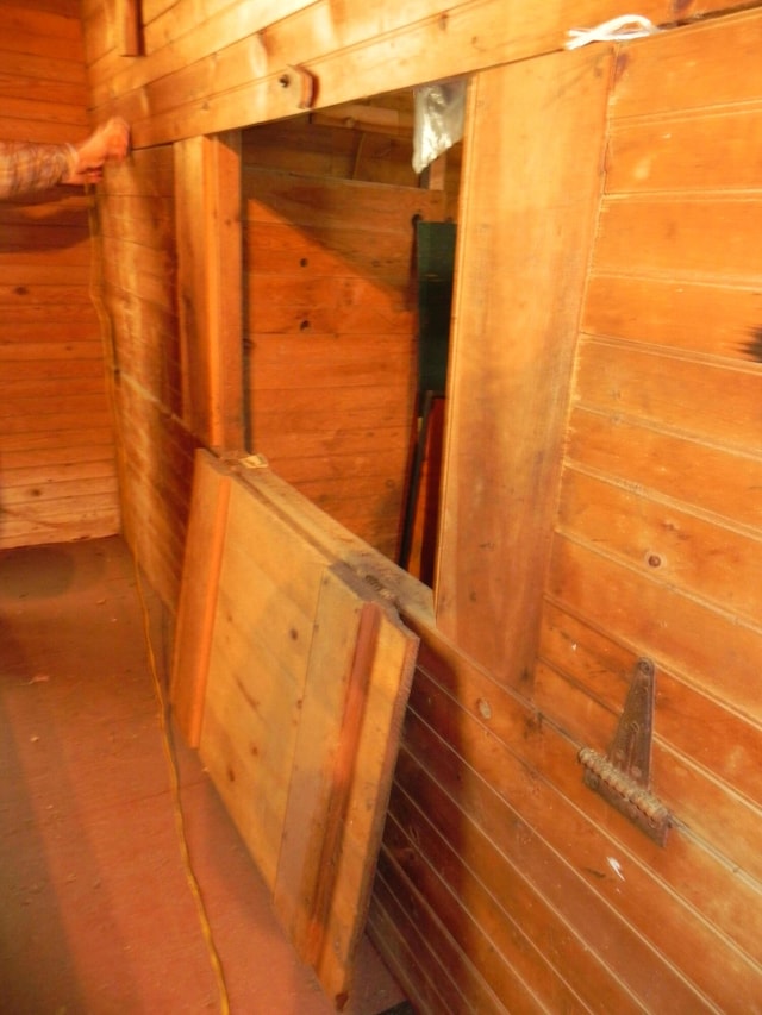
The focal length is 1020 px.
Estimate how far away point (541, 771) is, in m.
1.216
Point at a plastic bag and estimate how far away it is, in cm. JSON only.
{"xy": [437, 120], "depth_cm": 137.0}
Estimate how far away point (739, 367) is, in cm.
93.5
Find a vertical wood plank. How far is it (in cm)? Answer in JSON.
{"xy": [517, 343], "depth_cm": 112.6}
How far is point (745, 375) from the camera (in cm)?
93.2
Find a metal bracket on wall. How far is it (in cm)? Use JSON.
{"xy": [630, 760], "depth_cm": 108.7}
